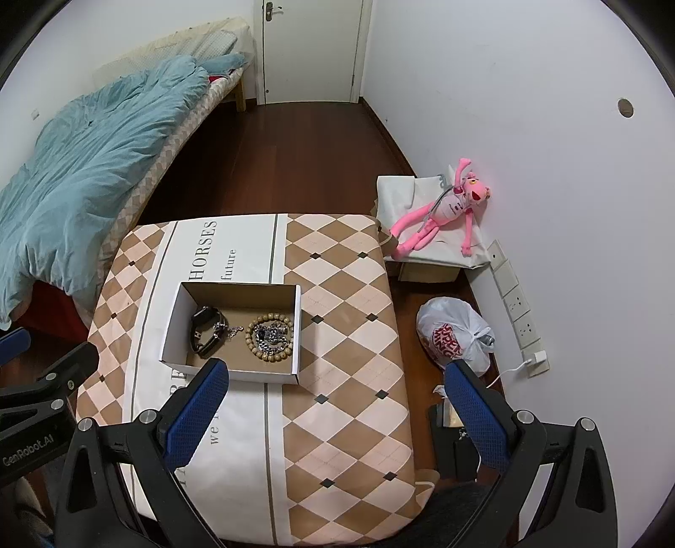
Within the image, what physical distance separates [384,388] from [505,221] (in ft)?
2.163

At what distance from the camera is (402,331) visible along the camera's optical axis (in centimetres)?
87.7

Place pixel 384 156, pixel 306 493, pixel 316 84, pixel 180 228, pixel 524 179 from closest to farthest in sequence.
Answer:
pixel 306 493, pixel 180 228, pixel 524 179, pixel 384 156, pixel 316 84

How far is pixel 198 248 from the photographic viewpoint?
44.6 cm

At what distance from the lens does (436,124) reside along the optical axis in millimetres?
945

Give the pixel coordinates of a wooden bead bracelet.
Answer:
(270, 337)

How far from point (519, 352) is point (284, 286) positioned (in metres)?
0.719

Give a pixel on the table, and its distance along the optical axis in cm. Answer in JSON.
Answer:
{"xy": [350, 337], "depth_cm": 38.1}

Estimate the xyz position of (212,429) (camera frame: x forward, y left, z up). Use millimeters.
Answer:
(290, 169, -197)

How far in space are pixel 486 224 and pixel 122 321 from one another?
1.023 m

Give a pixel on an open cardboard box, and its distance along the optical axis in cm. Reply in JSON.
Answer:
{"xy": [298, 333], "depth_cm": 30.5}

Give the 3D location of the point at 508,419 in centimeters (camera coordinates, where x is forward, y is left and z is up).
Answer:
(6.3, -5.7, -4.4)

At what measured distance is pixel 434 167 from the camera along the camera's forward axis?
1.050 meters

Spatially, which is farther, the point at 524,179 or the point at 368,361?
the point at 524,179

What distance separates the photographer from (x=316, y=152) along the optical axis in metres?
1.437

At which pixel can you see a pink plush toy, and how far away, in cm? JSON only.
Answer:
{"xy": [443, 211], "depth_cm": 81.4}

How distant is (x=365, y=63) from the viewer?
5.366 ft

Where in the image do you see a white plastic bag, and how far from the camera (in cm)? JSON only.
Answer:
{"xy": [456, 337], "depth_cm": 66.5}

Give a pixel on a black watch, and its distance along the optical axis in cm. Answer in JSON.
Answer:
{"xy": [206, 333], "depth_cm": 36.1}

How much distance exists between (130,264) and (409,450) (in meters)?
0.601

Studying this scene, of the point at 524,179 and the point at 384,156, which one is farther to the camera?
the point at 384,156

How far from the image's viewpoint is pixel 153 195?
1.164 metres

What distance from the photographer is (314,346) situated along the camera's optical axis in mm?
370
